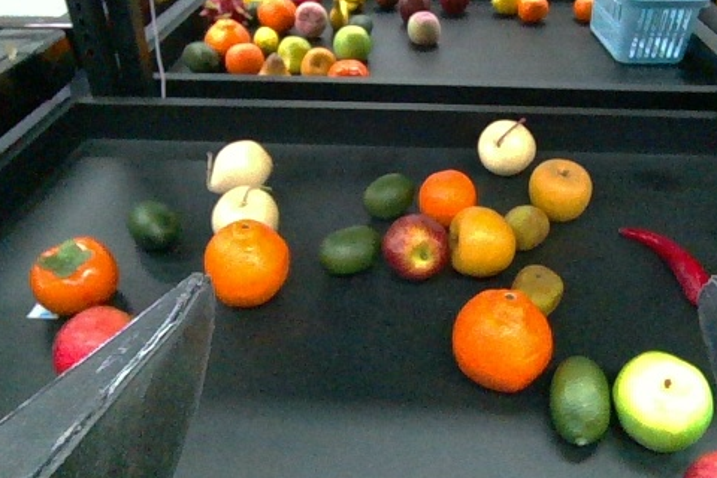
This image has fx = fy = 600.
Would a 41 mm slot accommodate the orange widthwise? no
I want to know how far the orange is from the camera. approximately 560 mm
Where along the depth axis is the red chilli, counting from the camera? approximately 746 mm
